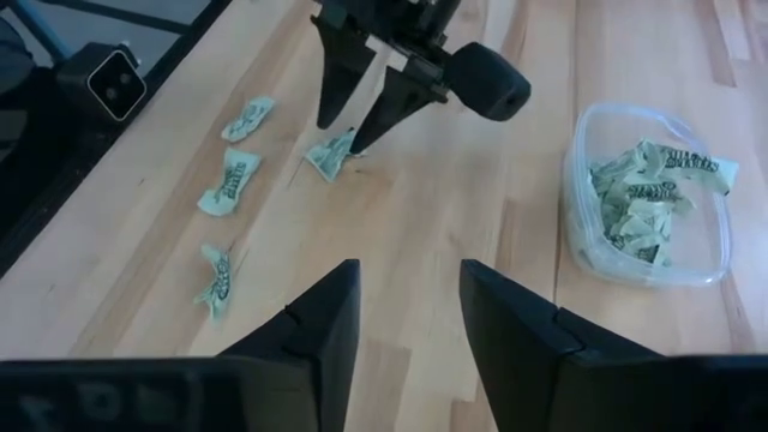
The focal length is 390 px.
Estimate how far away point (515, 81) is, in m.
0.223
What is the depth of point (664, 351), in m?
0.256
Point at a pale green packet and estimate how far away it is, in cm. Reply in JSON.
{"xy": [220, 199], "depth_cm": 28.8}
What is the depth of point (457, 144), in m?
0.335
